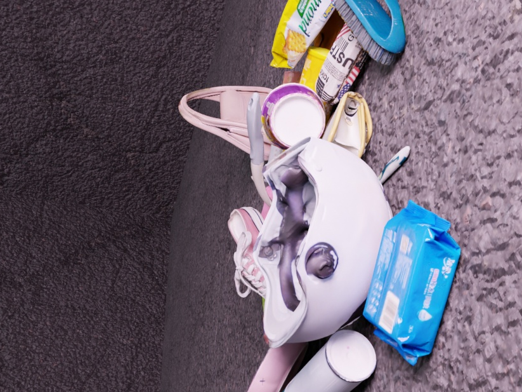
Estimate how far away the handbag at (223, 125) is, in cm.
131.0
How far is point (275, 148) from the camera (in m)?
1.085
